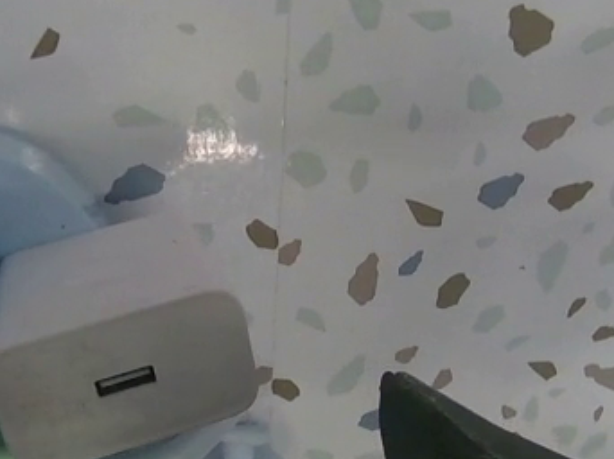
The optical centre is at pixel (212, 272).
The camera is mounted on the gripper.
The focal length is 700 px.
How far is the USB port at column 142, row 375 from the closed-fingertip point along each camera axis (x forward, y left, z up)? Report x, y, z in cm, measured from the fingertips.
[-0.4, 0.6, 0.3]
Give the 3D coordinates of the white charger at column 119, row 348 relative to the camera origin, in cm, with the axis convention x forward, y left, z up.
[14.1, 1.9, -1.5]
